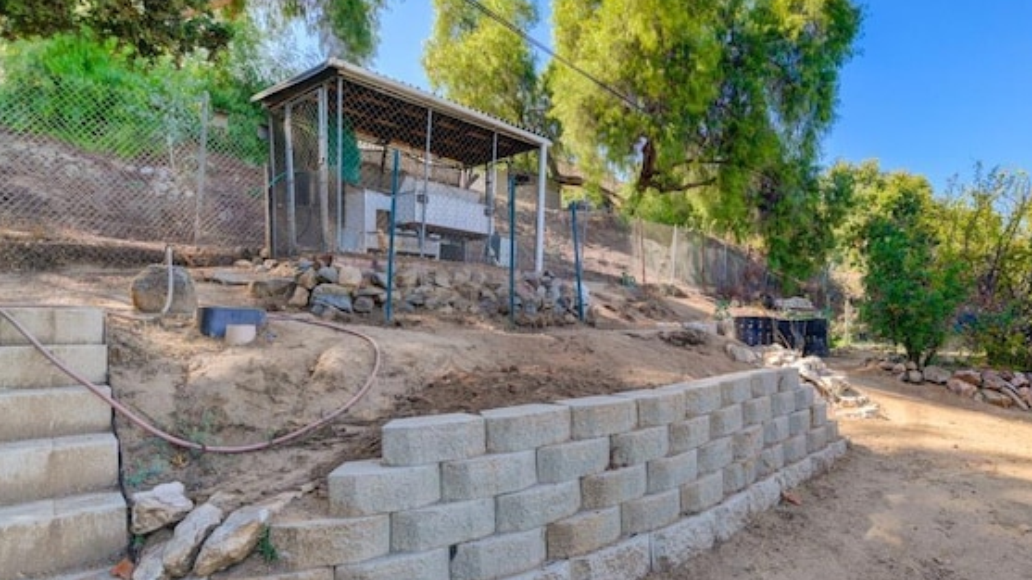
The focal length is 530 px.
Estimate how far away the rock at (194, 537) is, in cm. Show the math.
Endpoints: (212, 503), (166, 572)
True size ≈ 29.2 cm
Size in the image = √((212 − 166)² + (572 − 503)²) = 83 px
Distance = focal length × true size / size in the image = 530 × 29.2 / 83 = 186.5 cm
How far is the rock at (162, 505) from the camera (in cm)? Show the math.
Endpoints: (130, 525), (193, 504)
True size ≈ 24.8 cm
Size in the image = √((193 − 130)² + (525 − 504)²) = 66 px
Distance = focal length × true size / size in the image = 530 × 24.8 / 66 = 199.2 cm
